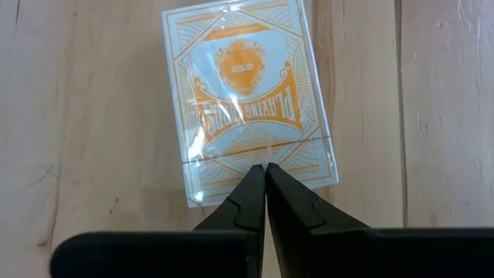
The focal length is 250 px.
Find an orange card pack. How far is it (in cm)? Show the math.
Location: (247, 101)
Opposite edges: (173, 110), (319, 85)
Span in the image = sqrt((319 - 173)**2 + (110 - 85)**2) = 148 px
Actual span ~ 5.9 cm
Distance from the camera = focal length * actual span / span in the image = 250 * 5.9 / 148 = 10.0 cm
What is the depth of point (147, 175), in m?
0.113
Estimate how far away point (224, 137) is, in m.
0.100
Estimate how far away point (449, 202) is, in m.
0.110
